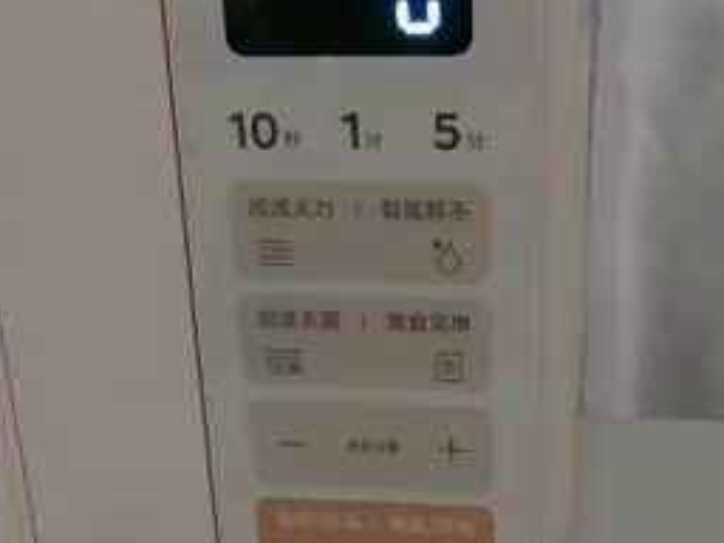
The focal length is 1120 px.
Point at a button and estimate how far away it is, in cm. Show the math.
Pixel: (340, 445)
Edge pixels: (252, 442), (489, 449)
Size in the image = sqrt((489 - 252)^2 + (449 - 442)^2) = 237 px
Actual size: about 5.7 cm
Distance from the camera = focal length * actual size / size in the image = 1120 * 5.7 / 237 = 26.9 cm
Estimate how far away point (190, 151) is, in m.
0.246
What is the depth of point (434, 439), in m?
0.263
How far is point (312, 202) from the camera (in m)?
0.246
